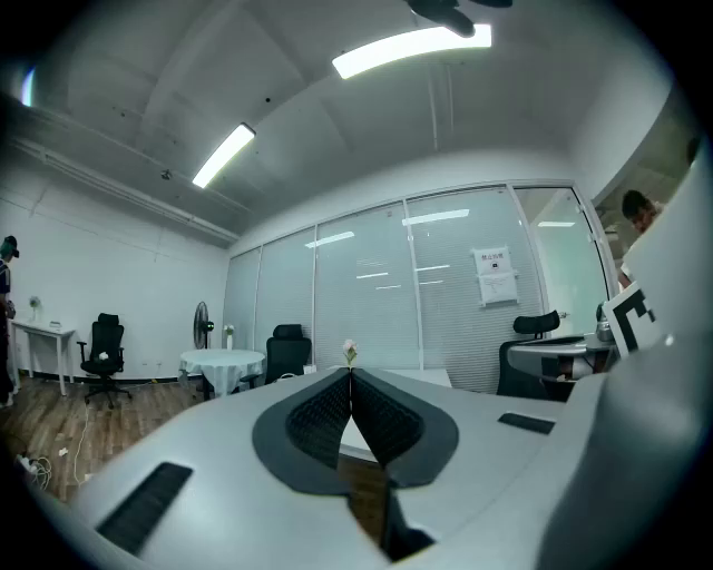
Q1. If you measured straight from the spot at column 292, row 317 to the spot at column 262, row 300 with a ruler, what would you get? Report lengths in metres. No need to be exact. Number only.
A1. 0.7

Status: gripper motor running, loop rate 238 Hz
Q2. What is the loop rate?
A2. 238 Hz

Q3. How far does the point at column 350, row 352 sit from the spot at column 213, row 287? Report lengths in metres. No need to be exact. Number only.
A3. 3.1

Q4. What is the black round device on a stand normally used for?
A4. Blowing air to cool people

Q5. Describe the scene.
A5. A gripper with two dark jaws points into an office-like room with a wooden floor and a wall of glass panels. Black office chairs, a round table with a pale cloth and a standing fan are in the background. Parts of people show at the left and right edges, and bright strip lights hang from the ceiling.

Q6. Quick one: how much further out is the spot at column 292, row 317 than the spot at column 334, row 345? Report lengths in metres. No need to be exact. Number only.
A6. 0.3

Q7. camera to the spot at column 455, row 206 longer than camera to the point at column 350, row 352? Reply YES or NO.
A7. YES

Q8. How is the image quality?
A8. It is a wide fisheye view with strong curved distortion, dark corners and a cool tint.

